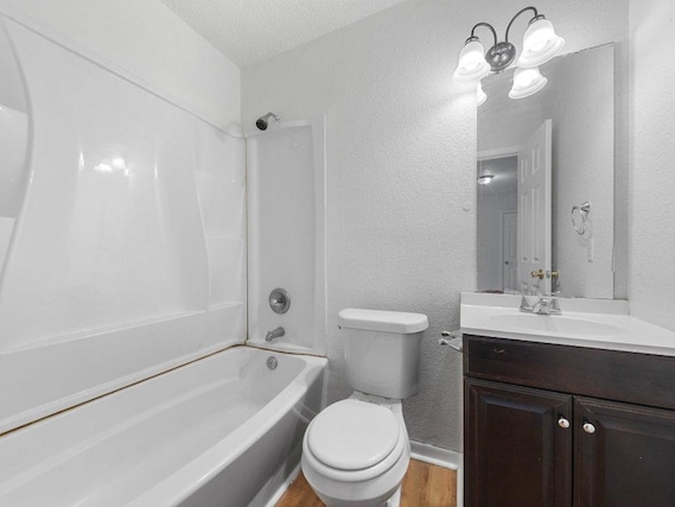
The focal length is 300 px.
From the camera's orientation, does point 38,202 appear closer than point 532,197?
Yes

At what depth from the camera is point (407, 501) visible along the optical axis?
136 cm

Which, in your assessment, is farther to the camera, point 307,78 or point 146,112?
point 307,78

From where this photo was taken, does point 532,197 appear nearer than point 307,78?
Yes

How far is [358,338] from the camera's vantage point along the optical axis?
1.50 metres

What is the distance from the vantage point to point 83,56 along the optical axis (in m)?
1.28

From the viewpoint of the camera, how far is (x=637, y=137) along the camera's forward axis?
123 centimetres

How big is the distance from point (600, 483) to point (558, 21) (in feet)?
5.89

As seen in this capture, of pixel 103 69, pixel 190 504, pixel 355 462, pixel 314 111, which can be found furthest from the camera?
pixel 314 111

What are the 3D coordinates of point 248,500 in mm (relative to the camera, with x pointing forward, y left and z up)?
(1183, 346, -960)

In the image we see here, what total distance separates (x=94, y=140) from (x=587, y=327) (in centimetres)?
220

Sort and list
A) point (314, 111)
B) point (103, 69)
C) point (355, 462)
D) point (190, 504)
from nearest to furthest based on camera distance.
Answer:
point (190, 504) → point (355, 462) → point (103, 69) → point (314, 111)

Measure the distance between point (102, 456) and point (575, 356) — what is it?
5.88ft

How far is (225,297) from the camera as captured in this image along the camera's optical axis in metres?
1.99

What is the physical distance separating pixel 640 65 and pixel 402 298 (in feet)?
4.53

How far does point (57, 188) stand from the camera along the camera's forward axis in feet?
3.95

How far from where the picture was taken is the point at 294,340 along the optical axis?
6.57 ft

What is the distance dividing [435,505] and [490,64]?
2.01 meters

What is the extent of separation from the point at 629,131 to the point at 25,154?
2.39m

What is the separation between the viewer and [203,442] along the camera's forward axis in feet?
5.16

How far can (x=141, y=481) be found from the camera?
128 centimetres

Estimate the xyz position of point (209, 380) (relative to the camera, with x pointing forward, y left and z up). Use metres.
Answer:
(1.78, 0.75, -0.74)

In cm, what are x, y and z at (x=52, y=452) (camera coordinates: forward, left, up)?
(112, 105, -74)
